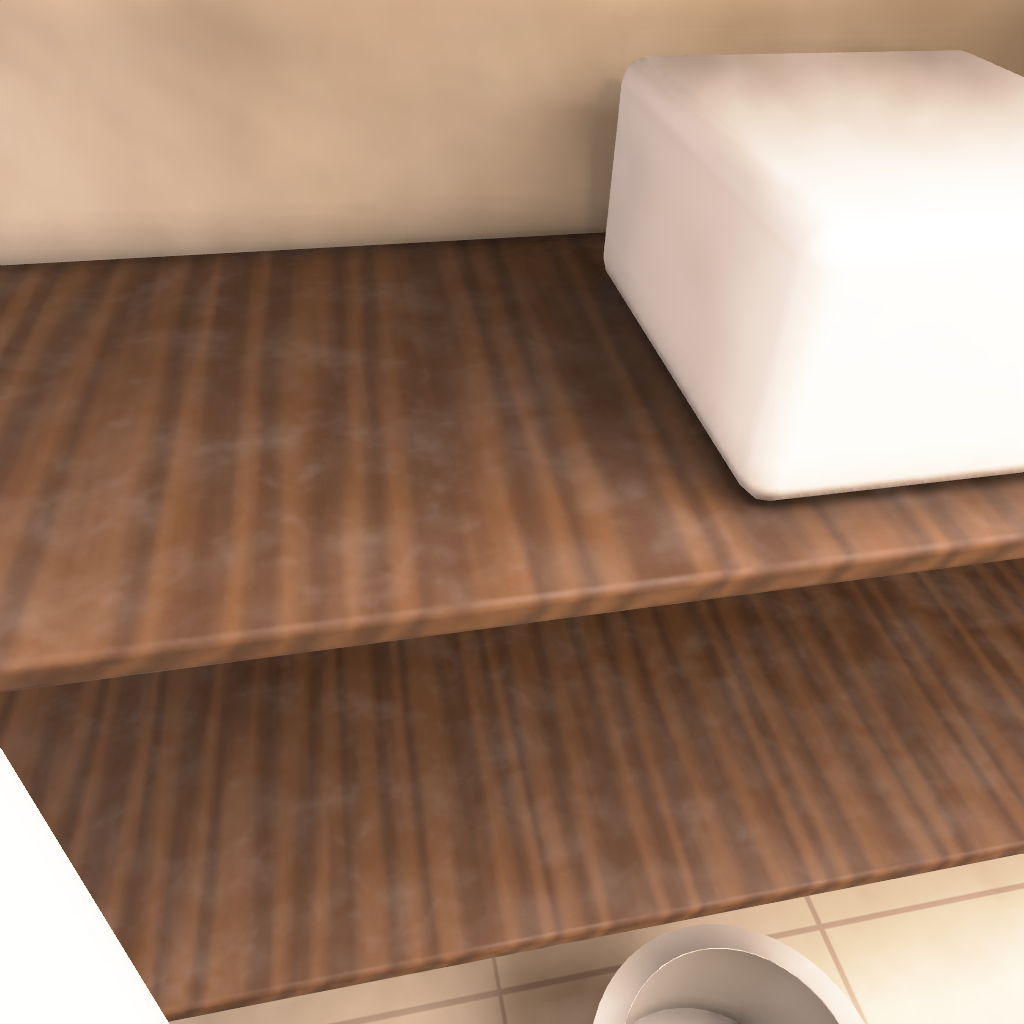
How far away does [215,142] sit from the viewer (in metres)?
0.725

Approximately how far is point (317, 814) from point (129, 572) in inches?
17.89

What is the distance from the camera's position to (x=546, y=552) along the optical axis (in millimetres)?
504

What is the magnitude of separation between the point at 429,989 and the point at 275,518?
2.835 ft

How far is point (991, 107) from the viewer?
0.580 meters

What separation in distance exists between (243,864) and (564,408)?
0.531 metres

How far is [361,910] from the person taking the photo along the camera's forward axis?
2.570 feet

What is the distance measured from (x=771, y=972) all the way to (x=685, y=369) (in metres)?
0.768

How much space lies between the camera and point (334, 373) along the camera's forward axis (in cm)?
64.1

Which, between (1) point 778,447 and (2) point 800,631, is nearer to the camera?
(1) point 778,447

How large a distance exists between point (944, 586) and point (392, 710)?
0.715 meters

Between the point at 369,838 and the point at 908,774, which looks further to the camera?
the point at 908,774

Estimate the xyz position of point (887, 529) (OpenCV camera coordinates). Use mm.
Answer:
(227, 11, 529)

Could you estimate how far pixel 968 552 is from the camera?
0.525 m

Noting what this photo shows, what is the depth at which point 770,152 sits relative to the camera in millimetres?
499

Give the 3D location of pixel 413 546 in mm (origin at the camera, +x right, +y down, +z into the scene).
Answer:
(-57, 20, 504)

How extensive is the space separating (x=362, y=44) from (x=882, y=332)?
1.591 feet

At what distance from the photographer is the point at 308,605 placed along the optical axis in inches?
18.40

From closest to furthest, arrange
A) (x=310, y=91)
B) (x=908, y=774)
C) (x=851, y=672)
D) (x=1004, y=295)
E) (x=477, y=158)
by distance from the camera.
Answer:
(x=1004, y=295), (x=310, y=91), (x=477, y=158), (x=908, y=774), (x=851, y=672)

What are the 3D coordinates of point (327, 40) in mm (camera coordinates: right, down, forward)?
(-147, -374, 693)

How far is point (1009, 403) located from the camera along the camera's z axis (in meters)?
0.514

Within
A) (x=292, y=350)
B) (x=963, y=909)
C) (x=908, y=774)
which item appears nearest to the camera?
(x=292, y=350)

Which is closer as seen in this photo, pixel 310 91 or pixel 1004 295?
pixel 1004 295
